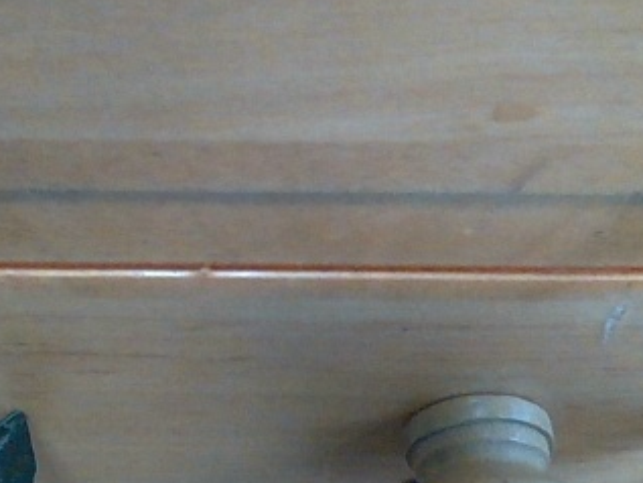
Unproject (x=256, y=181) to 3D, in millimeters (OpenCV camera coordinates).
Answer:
(-6, -5, 70)

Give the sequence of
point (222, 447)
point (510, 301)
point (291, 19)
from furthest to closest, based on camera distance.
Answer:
point (222, 447), point (510, 301), point (291, 19)

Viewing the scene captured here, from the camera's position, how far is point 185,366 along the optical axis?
0.297 ft

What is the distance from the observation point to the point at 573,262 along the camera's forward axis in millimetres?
79

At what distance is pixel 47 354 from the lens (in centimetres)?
8.9

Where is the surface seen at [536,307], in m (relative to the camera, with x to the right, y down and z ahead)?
(0.022, 0.007, 0.084)

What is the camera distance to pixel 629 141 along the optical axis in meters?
0.068

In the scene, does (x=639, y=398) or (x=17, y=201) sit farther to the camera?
(x=639, y=398)

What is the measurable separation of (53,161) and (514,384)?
58mm

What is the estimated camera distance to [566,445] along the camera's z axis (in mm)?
107

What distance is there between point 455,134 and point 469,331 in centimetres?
2.8

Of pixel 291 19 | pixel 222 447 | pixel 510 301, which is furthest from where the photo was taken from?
pixel 222 447

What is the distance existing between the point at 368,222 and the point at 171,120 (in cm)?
2.0

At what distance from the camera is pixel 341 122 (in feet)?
0.216

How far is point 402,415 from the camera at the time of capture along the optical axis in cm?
10.0

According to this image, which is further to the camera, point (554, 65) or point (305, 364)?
point (305, 364)

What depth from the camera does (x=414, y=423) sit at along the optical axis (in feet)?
0.325

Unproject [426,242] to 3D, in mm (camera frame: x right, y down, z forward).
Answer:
(10, 0, 77)

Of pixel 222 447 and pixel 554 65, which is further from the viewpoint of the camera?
pixel 222 447

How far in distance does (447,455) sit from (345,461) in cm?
1.9

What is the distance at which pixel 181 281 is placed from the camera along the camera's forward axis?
7.9 centimetres

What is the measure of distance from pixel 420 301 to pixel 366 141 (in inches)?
0.88

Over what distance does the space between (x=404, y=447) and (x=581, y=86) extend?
5.6cm
